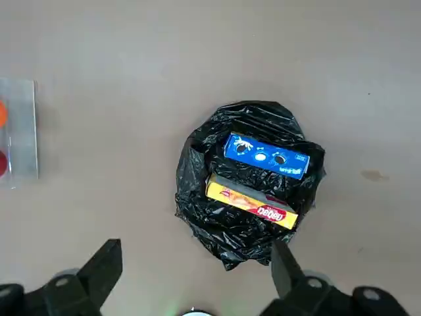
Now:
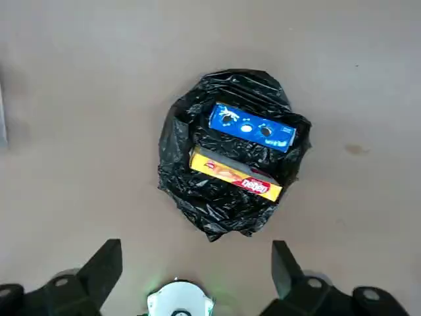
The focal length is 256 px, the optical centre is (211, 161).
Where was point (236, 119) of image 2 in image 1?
[250, 148]
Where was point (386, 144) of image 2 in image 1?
[405, 170]
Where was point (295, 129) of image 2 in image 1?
[308, 157]
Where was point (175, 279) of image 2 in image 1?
[192, 309]
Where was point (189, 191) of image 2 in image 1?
[206, 219]
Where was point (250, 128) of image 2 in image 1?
[264, 157]
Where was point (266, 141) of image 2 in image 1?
[280, 169]
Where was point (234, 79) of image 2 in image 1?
[247, 111]
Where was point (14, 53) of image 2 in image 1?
[50, 94]
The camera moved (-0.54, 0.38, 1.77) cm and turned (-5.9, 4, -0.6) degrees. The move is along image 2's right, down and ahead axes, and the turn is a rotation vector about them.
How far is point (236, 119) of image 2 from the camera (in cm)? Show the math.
Same point in image 1: (250, 148)
Lens distortion: small
Without the rotation = (250, 148) rotated by (5.9, -4, 0.6) degrees = (232, 122)
Shift in x = 232 - 236 = -4 px, too small to triangulate
Depth ~ 51.4 cm
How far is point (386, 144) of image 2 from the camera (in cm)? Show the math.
Same point in image 1: (405, 170)
Lens distortion: small
Without the rotation = (405, 170) rotated by (5.9, -4, 0.6) degrees = (378, 146)
Shift in x = 378 - 386 = -8 px, too small to triangulate
Depth ~ 62.2 cm
